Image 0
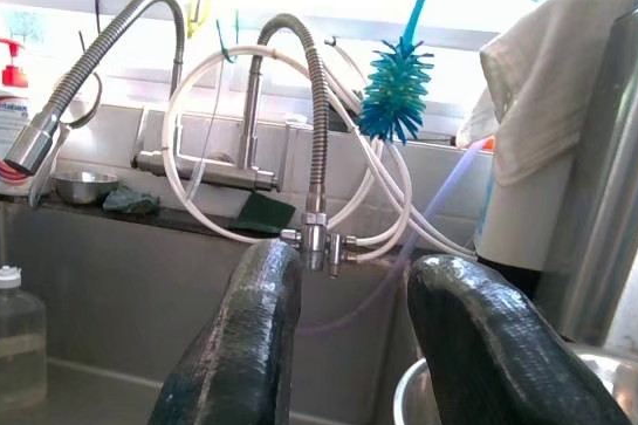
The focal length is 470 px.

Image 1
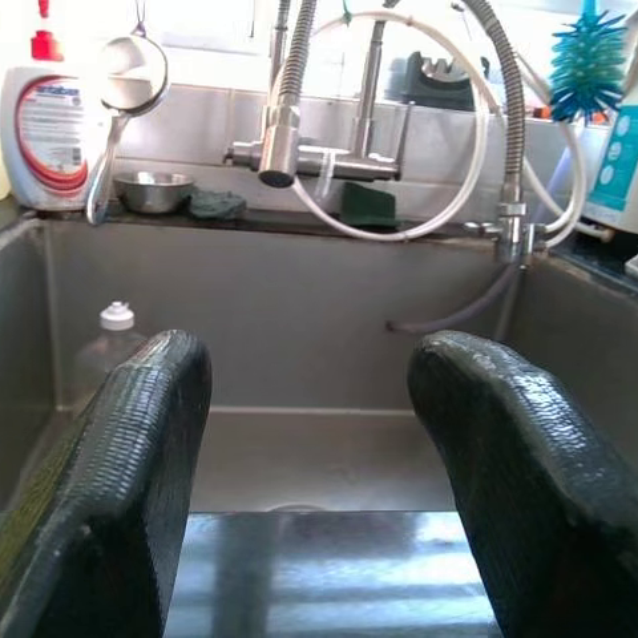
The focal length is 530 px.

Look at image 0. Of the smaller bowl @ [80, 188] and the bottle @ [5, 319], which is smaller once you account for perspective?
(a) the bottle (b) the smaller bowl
b
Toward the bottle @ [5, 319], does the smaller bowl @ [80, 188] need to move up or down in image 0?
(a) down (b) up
a
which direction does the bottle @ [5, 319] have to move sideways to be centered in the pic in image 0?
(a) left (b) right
b
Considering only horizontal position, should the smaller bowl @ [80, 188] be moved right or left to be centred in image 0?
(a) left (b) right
b
